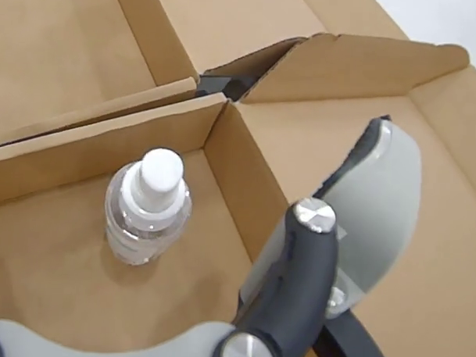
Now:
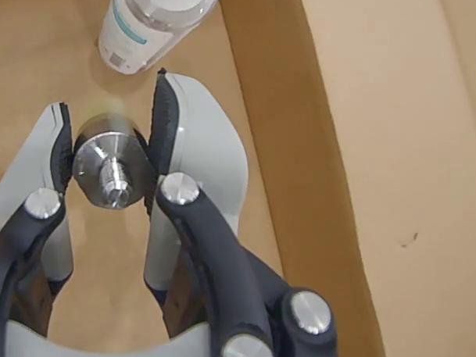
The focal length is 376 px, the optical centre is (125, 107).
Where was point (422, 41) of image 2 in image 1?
[425, 188]
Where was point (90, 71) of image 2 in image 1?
[100, 266]
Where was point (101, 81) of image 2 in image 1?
[112, 273]
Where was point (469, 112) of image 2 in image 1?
out of view
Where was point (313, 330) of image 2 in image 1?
on the gripper
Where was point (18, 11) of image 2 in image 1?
[32, 216]
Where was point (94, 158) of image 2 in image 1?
out of view
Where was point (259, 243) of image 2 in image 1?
out of view
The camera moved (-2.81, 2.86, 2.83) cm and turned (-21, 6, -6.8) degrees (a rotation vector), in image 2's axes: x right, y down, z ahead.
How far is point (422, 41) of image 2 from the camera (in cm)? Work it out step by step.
In image 1: (425, 188)
Lens distortion: too large to triangulate
Depth by eye ≈ 25.1 cm
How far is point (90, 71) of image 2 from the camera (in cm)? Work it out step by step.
In image 1: (100, 266)
Lens distortion: small
Without the rotation = (100, 266) rotated by (21, -6, 6.8) degrees = (54, 115)
Disparity in y = 115 − 71 = 44 px
Pixels from centre = 115 − 107 = 8 px
Depth = (focal length × move down − pixels from centre × move ahead) / disparity = (376 × 2.86 − 8 × 2.83) / 44 = (1075.36 − 22.64) / 44 = 1052.72 / 44 = 23.9 cm
